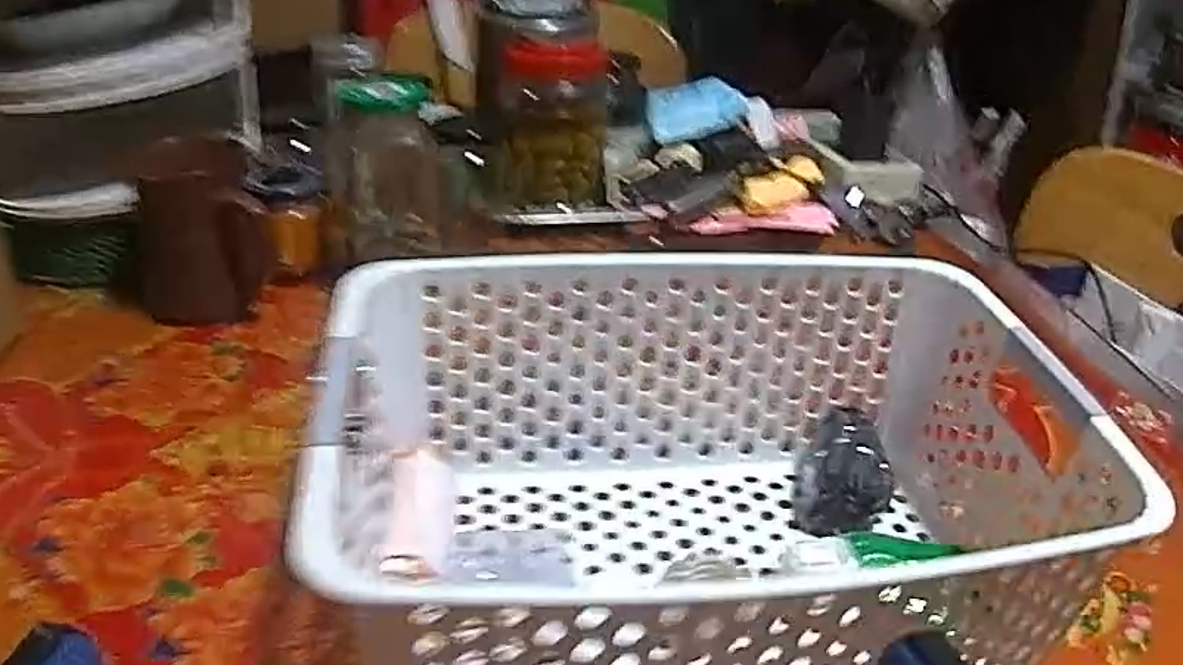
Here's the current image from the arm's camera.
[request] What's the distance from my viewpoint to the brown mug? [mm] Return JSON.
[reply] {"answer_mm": 581}
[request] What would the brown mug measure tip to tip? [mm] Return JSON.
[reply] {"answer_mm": 130}
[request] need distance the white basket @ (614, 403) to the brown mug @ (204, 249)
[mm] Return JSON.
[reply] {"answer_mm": 300}
